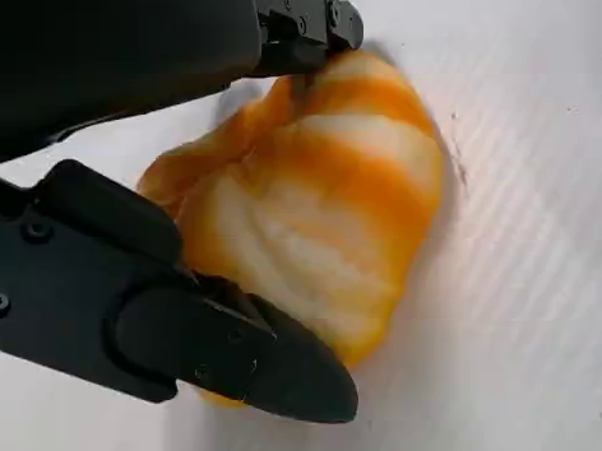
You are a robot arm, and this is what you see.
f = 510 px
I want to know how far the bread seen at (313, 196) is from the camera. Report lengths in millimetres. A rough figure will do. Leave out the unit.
123

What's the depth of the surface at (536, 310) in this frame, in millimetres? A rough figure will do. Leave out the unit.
124

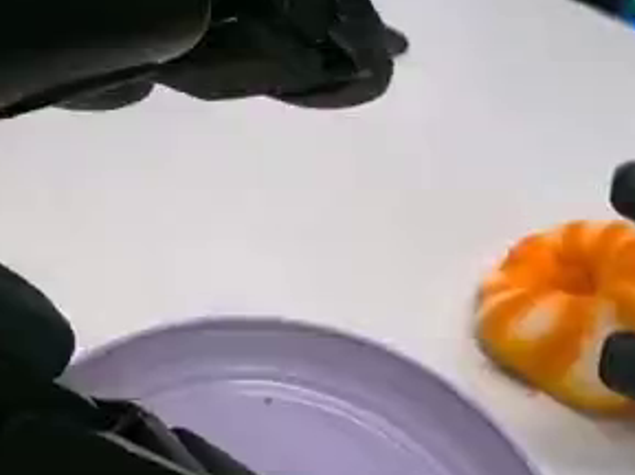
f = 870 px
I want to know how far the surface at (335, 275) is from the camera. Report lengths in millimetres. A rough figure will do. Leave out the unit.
425

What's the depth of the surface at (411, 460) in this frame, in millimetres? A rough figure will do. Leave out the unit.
337

